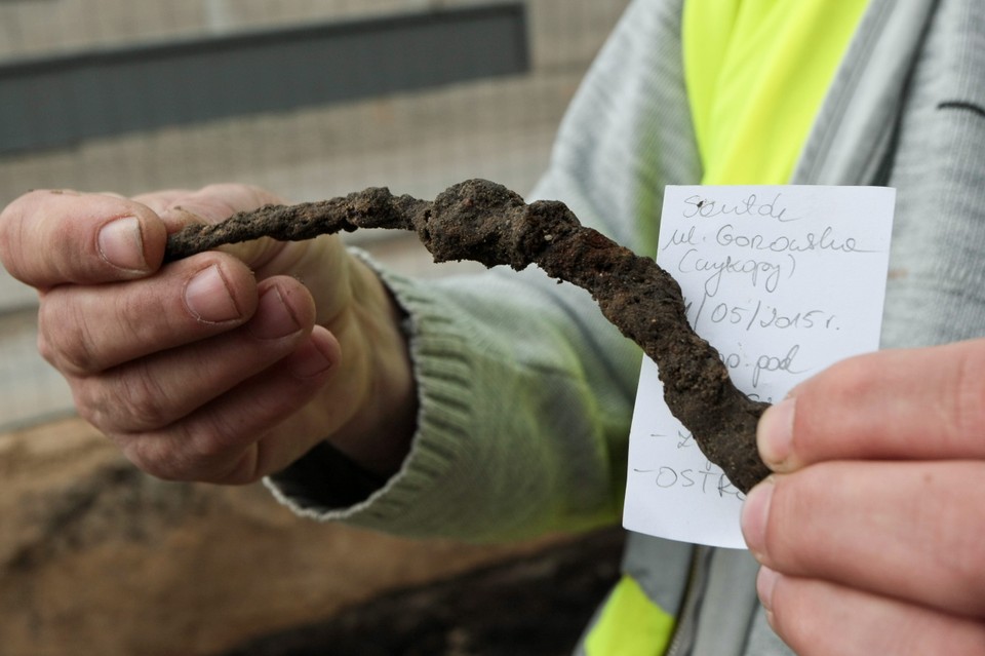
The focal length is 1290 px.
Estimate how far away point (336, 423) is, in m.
0.373
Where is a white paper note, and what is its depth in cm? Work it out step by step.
Position in the image: (755, 321)
Endpoints: (647, 531), (823, 189)
Size in the image = √((823 - 647)² + (531 - 189)²) = 385 px
Real size ≈ 8.6 cm
Depth = focal length · real size / size in the image = 1290 · 8.6 / 385 = 28.8 cm
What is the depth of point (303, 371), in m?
0.336
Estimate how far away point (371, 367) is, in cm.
38.2
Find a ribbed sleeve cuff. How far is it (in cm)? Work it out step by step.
Position in the image: (427, 449)
Endpoints: (355, 523), (451, 309)
Size in the image = √((451 - 355)² + (523 - 309)²) = 235 px
Real size ≈ 7.0 cm
Depth = focal length · real size / size in the image = 1290 · 7.0 / 235 = 38.4 cm
